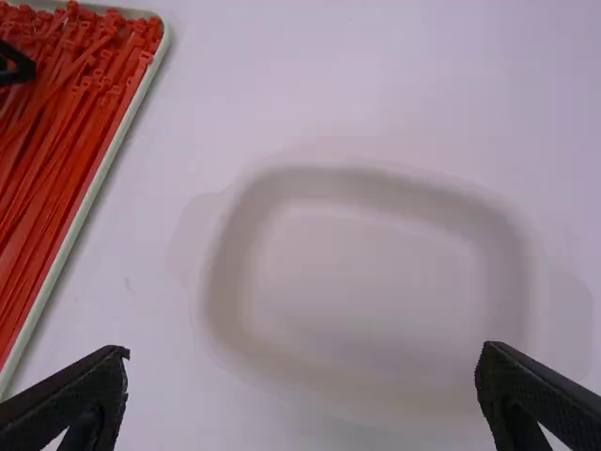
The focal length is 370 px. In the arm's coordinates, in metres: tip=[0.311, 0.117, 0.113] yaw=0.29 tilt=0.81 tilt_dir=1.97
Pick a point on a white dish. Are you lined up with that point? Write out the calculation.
White dish: at (363, 277)
Where the gripper would land if lowered vertically: (334, 365)
Gap right in the picture ≈ 0.023 m
Gap up in the picture ≈ 0.055 m
Picture right, in the arm's axes = (cos(yaw), sin(yaw)) = (cos(0.29), sin(0.29)) = (0.958, 0.286)
Picture up, in the arm's axes = (-sin(yaw), cos(yaw)) = (-0.286, 0.958)
Move = gap right · picture right + gap up · picture up = 0.023 · (0.958, 0.286) + 0.055 · (-0.286, 0.958) = (0.006, 0.059) m
Target = tip + move = (0.311, 0.117) + (0.006, 0.059) = (0.317, 0.176) m
Length of the move = √(0.006² + 0.059²) = 0.059 m
Lined up (within 0.02 m)? 0.059 ≥ 0.02, so no
